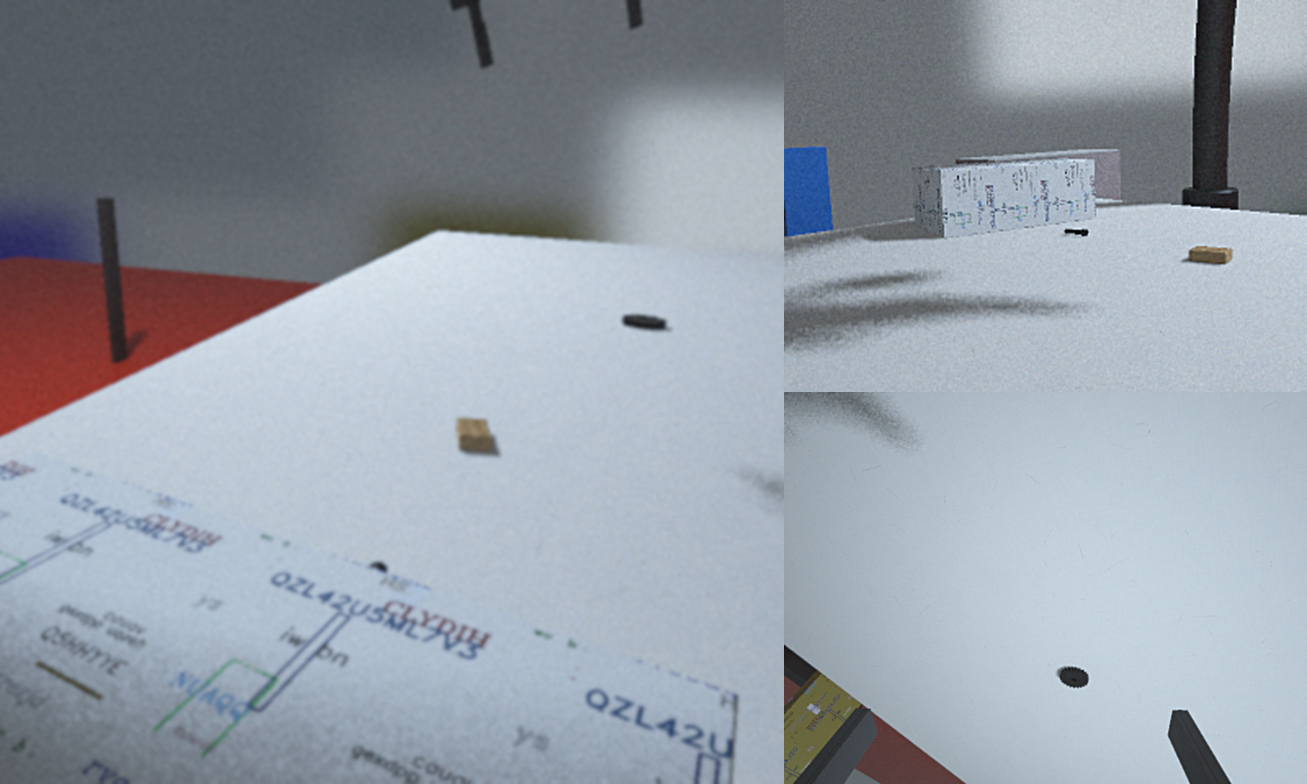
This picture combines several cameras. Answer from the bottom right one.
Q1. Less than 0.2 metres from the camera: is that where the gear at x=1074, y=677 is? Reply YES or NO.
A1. NO

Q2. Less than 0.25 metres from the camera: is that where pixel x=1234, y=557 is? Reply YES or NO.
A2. NO

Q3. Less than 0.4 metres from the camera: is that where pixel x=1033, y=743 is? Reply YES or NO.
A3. NO

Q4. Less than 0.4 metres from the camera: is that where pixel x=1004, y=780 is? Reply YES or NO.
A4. NO

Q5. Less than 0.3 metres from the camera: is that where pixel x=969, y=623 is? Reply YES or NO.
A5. NO

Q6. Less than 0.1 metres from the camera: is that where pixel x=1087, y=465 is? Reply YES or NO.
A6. NO

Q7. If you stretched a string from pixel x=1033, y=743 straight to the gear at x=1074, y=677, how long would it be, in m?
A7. 0.333

